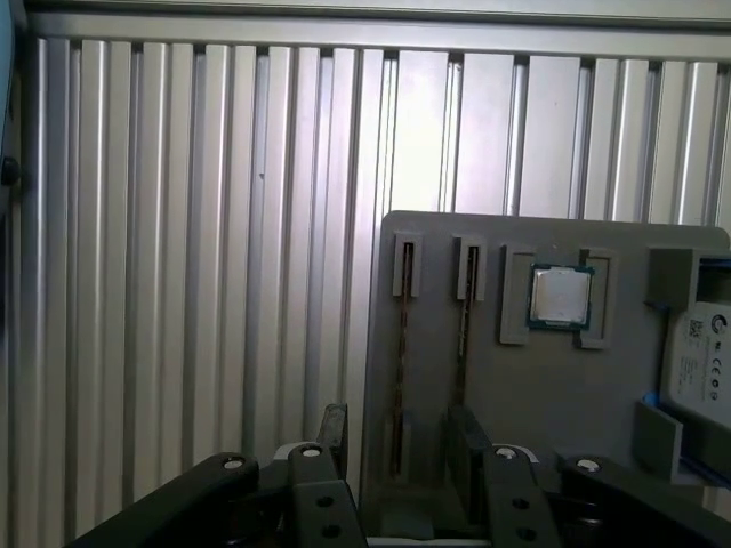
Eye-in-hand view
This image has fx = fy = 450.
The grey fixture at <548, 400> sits 27 cm from the camera.
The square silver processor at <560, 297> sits 26 cm from the camera.
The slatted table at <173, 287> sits 29 cm from the camera.
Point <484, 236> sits 26 cm from the camera.
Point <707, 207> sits 27 cm from the camera.
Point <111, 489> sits 30 cm from the camera.
